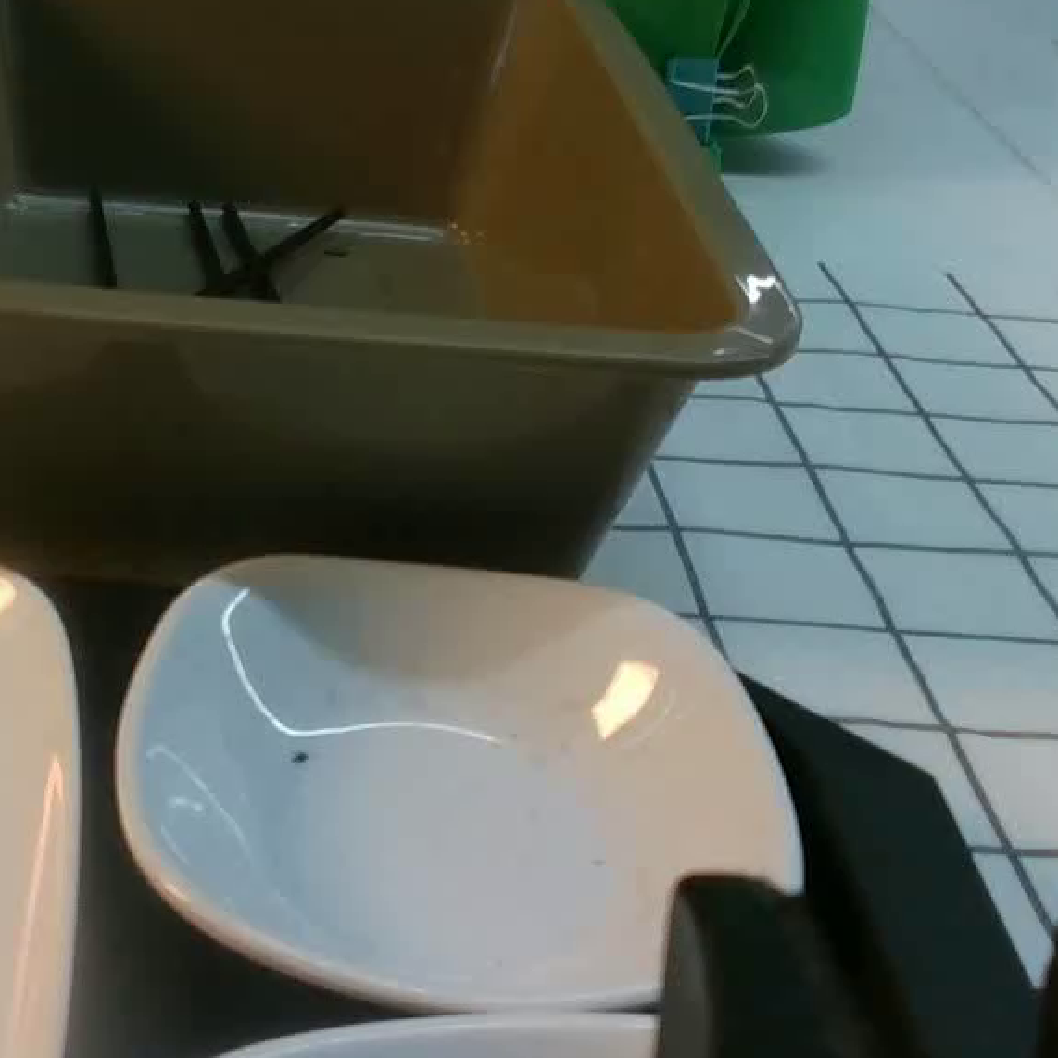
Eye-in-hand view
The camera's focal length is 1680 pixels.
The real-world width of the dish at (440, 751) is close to 5 inches.
